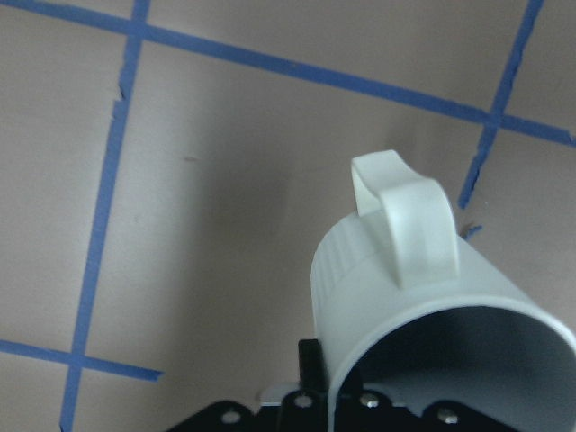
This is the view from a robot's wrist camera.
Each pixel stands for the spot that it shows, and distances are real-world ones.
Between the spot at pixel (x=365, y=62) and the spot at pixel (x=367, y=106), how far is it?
27 millimeters
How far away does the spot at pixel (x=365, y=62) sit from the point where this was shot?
268 millimeters
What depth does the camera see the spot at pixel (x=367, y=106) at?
274 millimeters
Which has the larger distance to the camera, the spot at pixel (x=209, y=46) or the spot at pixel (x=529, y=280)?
The spot at pixel (x=529, y=280)
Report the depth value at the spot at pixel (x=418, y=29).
264 millimeters
